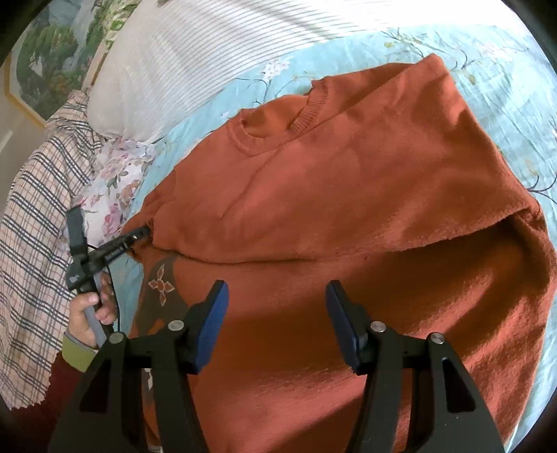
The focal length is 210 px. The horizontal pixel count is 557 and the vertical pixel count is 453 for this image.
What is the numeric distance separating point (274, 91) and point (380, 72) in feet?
0.63

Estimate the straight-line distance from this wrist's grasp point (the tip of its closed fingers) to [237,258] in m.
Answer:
0.08

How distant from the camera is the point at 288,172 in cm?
22.6

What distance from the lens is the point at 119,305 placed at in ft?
1.19

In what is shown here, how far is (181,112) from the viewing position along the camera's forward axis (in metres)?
0.49

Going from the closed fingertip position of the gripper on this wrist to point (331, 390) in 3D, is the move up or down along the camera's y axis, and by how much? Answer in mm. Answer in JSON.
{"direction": "down", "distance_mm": 63}

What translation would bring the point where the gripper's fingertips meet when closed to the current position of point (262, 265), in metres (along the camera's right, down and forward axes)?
(-0.012, -0.006, 0.054)

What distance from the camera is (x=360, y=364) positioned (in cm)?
6.2

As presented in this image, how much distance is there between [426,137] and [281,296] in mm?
179

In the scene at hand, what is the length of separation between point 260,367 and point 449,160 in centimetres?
20.6

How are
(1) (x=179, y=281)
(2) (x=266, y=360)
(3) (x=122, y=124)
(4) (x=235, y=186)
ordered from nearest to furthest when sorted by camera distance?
1. (2) (x=266, y=360)
2. (1) (x=179, y=281)
3. (4) (x=235, y=186)
4. (3) (x=122, y=124)

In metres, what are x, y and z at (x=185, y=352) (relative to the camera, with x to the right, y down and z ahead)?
(-0.034, 0.046, 0.066)

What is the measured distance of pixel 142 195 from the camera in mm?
506

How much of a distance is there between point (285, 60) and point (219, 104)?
173 millimetres

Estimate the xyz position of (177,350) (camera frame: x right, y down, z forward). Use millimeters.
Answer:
(-37, 45, 65)

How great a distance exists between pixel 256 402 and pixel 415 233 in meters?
0.16

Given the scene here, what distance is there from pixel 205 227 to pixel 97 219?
0.54m

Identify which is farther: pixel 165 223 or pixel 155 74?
pixel 155 74

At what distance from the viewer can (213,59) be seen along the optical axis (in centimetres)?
34.8

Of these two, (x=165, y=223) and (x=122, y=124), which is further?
(x=122, y=124)

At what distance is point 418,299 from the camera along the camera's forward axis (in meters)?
0.10

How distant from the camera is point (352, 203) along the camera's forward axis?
15.7 centimetres

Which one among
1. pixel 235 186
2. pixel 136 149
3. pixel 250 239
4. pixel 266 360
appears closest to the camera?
pixel 266 360

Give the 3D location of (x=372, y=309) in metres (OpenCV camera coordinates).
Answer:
(0.062, 0.051, 0.121)

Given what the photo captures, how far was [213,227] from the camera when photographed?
0.759ft

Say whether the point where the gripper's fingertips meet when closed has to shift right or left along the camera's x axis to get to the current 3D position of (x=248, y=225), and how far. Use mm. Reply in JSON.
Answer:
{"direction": "left", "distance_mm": 28}

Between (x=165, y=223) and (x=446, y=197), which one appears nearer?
(x=446, y=197)
